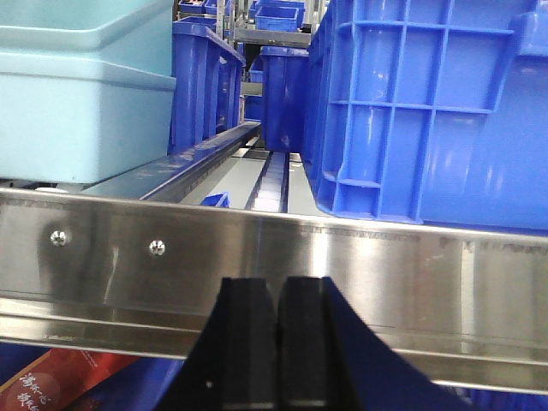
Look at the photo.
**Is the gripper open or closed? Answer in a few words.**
It looks closed.

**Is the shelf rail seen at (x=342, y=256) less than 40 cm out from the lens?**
yes

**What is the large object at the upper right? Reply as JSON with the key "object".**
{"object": "blue plastic crate"}

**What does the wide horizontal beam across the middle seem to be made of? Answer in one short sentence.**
It seems to be made of shiny metal, like stainless steel.

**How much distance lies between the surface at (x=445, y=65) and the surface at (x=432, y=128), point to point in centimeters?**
4.0 cm

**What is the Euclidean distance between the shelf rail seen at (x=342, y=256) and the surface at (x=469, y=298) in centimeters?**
7.5 cm

